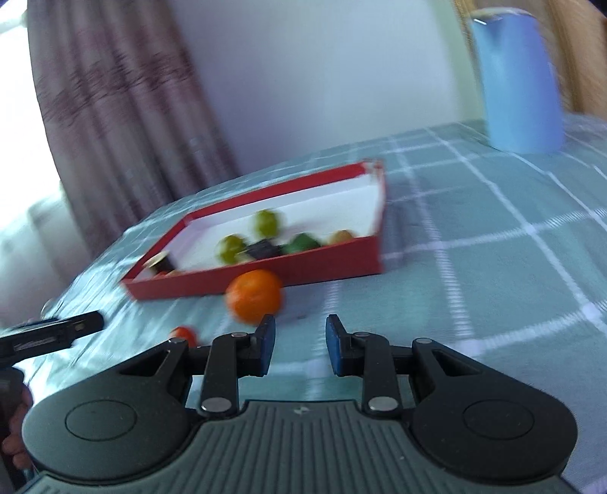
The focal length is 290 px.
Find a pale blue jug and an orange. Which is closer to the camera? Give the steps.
Pale blue jug: pixel (523, 112), depth ≈ 27.9 cm
Orange: pixel (253, 295), depth ≈ 20.6 cm
Depths: 20.6 < 27.9
Answer: orange
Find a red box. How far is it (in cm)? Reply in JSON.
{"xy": [344, 198], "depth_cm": 35.9}
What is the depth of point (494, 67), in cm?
28.2
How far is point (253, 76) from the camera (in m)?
1.112
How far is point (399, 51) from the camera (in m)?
0.810
